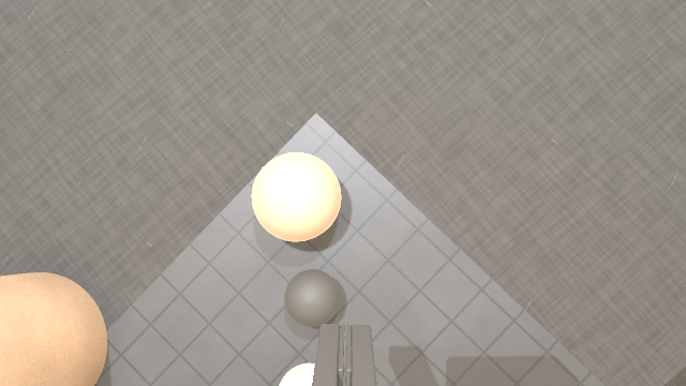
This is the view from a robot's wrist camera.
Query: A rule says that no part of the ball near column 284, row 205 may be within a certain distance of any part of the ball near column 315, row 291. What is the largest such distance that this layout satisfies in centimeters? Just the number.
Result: 2.4
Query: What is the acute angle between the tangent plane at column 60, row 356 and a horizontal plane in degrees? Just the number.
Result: 87
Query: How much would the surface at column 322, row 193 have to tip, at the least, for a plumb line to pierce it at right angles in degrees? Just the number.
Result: 41
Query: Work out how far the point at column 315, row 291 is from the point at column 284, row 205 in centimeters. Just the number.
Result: 6.9
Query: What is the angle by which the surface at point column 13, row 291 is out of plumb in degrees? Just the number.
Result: 3
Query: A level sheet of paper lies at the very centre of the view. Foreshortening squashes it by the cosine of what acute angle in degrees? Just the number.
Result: 4
